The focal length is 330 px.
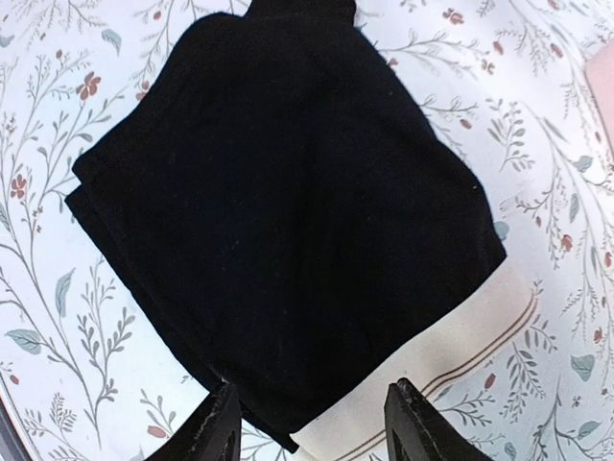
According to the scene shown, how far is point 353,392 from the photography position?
0.456ft

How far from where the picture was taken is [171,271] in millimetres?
144

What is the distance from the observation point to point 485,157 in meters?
0.169

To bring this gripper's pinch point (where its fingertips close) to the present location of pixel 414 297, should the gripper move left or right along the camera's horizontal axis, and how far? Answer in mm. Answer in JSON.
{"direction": "right", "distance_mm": 47}

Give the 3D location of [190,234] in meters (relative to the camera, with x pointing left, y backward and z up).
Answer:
(0.056, -0.148, -0.003)

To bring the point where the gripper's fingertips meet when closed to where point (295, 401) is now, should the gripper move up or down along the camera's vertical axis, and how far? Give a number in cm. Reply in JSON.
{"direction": "down", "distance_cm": 2.9}

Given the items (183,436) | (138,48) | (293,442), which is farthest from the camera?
(138,48)

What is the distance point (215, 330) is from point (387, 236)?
90 mm

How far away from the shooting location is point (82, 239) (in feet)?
0.481

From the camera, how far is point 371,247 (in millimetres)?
148

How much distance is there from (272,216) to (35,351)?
0.163 m

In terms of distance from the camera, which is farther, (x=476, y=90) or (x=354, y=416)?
(x=476, y=90)

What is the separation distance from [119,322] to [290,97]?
5.60 inches

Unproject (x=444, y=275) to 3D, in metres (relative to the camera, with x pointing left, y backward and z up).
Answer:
(-0.062, -0.140, -0.022)

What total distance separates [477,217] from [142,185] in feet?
0.540

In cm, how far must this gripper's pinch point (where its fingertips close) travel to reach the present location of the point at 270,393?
5.5

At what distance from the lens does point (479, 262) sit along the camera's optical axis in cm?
14.0

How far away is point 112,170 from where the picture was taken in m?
0.148

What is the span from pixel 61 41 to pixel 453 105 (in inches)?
10.65

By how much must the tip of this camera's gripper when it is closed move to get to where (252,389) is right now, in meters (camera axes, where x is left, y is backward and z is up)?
(0.027, -0.045, -0.023)

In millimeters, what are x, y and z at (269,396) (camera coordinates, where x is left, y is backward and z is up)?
(18, -138, -78)

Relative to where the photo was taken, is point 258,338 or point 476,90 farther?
point 476,90

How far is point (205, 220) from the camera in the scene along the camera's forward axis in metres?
0.149

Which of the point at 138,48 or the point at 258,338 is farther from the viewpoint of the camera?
the point at 138,48

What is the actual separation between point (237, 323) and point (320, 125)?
0.101 meters

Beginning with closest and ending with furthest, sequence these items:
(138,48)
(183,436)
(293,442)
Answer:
1. (183,436)
2. (293,442)
3. (138,48)

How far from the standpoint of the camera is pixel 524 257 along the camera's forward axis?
0.163 metres
